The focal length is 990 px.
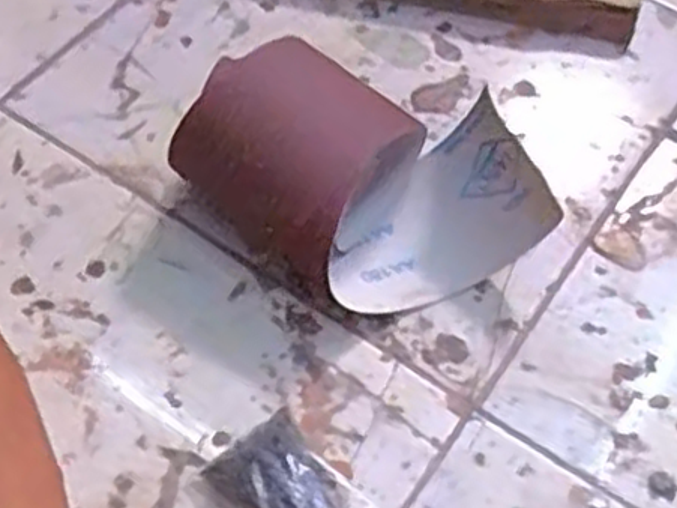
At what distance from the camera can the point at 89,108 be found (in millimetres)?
720

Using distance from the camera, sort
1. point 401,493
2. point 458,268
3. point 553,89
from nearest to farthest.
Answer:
point 401,493, point 458,268, point 553,89

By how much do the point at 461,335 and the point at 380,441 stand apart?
0.09 m

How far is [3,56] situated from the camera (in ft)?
2.44

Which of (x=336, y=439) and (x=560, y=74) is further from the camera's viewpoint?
(x=560, y=74)

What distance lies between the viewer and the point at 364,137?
2.033 ft

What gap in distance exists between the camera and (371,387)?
0.61 m

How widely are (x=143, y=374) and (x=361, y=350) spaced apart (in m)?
0.14

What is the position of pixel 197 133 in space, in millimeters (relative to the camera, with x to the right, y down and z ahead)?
(-86, -73, 605)

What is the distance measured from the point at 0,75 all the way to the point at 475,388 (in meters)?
0.41

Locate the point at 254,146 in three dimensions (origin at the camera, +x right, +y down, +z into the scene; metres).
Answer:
(-0.050, -0.064, 0.596)

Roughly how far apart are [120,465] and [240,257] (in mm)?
154

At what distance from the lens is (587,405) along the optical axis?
2.018 ft

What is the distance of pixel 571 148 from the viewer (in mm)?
722

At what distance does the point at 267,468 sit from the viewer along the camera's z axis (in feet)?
1.81

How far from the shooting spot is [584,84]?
75.2cm

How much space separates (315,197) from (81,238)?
0.570 ft

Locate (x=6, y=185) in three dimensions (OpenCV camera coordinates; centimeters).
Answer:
(-22.5, -4.6, 67.4)

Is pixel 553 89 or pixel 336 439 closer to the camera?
pixel 336 439

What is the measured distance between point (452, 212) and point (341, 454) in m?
0.18

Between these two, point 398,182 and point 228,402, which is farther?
point 398,182

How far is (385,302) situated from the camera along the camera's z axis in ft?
2.08

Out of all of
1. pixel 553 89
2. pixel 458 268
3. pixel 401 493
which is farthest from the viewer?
pixel 553 89
